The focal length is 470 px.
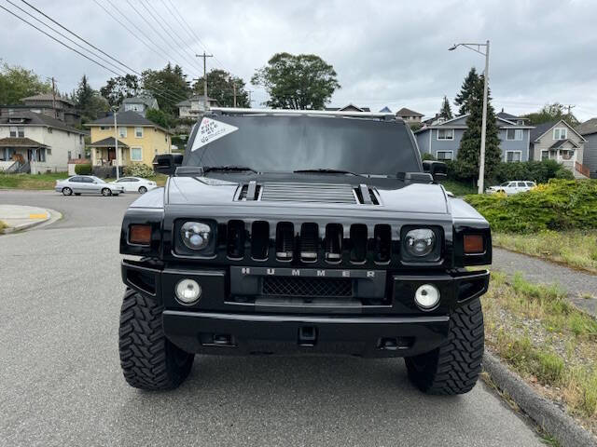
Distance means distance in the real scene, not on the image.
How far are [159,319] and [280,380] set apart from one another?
3.62 ft

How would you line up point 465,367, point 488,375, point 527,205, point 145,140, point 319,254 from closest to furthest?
point 319,254, point 465,367, point 488,375, point 527,205, point 145,140

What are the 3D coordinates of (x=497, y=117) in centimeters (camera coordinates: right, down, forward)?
(2225, -1183, 5266)

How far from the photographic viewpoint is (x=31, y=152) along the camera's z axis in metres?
56.8

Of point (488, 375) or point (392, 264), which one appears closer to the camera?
point (392, 264)

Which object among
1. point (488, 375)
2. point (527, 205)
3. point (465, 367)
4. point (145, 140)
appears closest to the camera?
point (465, 367)

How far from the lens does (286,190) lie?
2.96 metres

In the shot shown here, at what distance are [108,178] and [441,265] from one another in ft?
174

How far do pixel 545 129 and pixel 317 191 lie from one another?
62128 millimetres

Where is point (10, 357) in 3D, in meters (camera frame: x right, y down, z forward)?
(-2.38, 1.11, 3.90)

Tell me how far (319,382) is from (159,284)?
1.59m

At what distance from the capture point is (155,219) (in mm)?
2576

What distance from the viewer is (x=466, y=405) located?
3207 millimetres

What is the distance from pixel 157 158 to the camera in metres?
4.04

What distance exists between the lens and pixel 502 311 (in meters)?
4.95

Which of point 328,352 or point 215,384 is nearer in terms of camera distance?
point 328,352

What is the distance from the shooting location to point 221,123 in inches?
160

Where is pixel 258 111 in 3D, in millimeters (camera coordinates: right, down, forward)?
(-360, -1022, 4285)

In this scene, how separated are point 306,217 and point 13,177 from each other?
48.8m

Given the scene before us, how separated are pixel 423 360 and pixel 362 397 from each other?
1.62ft

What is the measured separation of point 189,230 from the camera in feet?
8.34

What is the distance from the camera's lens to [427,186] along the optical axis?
3289 mm

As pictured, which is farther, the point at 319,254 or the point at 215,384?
the point at 215,384
